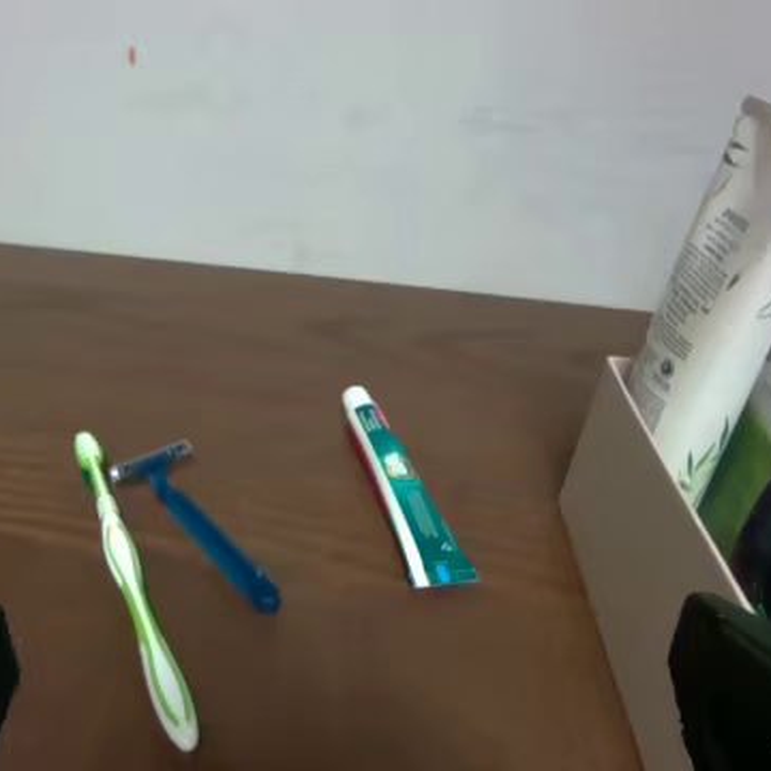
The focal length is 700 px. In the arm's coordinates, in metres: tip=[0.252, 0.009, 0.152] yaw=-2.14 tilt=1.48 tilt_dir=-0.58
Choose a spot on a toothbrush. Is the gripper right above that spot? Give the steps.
Toothbrush: pixel (165, 686)
Going straight down, the gripper lands: below the image
Error right in the image ~ -0.043 m
Error up in the image ~ 0.096 m
Image right, in the arm's axes = (cos(yaw), sin(yaw)) = (cos(-2.14), sin(-2.14)) = (-0.539, -0.842)
Image up, in the arm's axes = (-sin(yaw), cos(yaw)) = (0.842, -0.539)
Move = error right * image right + error up * image up = -0.043 * (-0.539, -0.842) + 0.096 * (0.842, -0.539) = (0.104, -0.016) m
Target = tip + move = (0.252, 0.009) + (0.104, -0.016) = (0.356, -0.007) m
Distance to move = sqrt(0.104**2 + (-0.016)**2) = 0.105 m
Lined up (within 0.02 m)? 0.105 >= 0.02, so no
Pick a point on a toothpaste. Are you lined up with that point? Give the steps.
Toothpaste: pixel (433, 555)
Going straight down, the gripper lands: below the image
Error right in the image ~ 0.067 m
Error up in the image ~ 0.172 m
Image right, in the arm's axes = (cos(yaw), sin(yaw)) = (cos(-2.14), sin(-2.14)) = (-0.539, -0.842)
Image up, in the arm's axes = (-sin(yaw), cos(yaw)) = (0.842, -0.539)
Move = error right * image right + error up * image up = 0.067 * (-0.539, -0.842) + 0.172 * (0.842, -0.539) = (0.109, -0.149) m
Target = tip + move = (0.252, 0.009) + (0.109, -0.149) = (0.361, -0.140) m
Distance to move = sqrt(0.109**2 + (-0.149)**2) = 0.185 m
Lined up (within 0.02 m)? 0.185 >= 0.02, so no
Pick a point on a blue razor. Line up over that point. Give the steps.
Blue razor: pixel (153, 467)
Going straight down, the gripper lands: below the image
Error right in the image ~ -0.075 m
Error up in the image ~ 0.231 m
Image right, in the arm's axes = (cos(yaw), sin(yaw)) = (cos(-2.14), sin(-2.14)) = (-0.539, -0.842)
Image up, in the arm's axes = (-sin(yaw), cos(yaw)) = (0.842, -0.539)
Move = error right * image right + error up * image up = -0.075 * (-0.539, -0.842) + 0.231 * (0.842, -0.539) = (0.235, -0.061) m
Target = tip + move = (0.252, 0.009) + (0.235, -0.061) = (0.487, -0.052) m
Distance to move = sqrt(0.235**2 + (-0.061)**2) = 0.243 m
Lined up before moving (within 0.02 m)? 0.243 >= 0.02, so no
